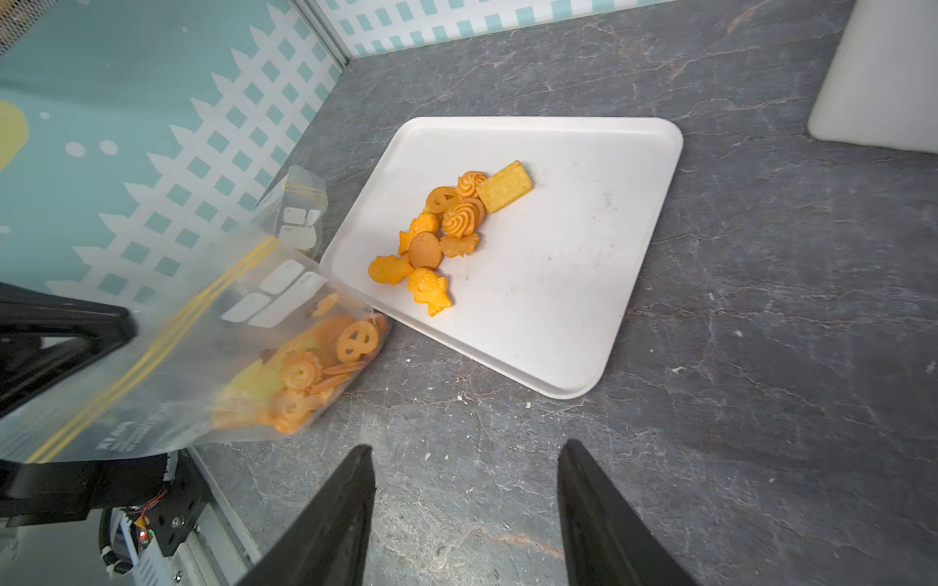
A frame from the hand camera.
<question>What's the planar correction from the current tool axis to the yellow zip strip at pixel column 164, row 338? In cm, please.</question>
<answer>left by 17.6 cm and down by 2.5 cm</answer>
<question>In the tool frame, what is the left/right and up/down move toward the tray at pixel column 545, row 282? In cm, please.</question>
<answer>right by 7.8 cm and down by 5.1 cm</answer>
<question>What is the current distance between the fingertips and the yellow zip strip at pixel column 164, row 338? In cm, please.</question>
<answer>~20.1 cm</answer>
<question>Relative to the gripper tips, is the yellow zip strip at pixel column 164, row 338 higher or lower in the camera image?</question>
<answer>higher</answer>
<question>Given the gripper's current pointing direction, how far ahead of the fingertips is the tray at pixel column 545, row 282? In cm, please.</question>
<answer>~22.1 cm</answer>
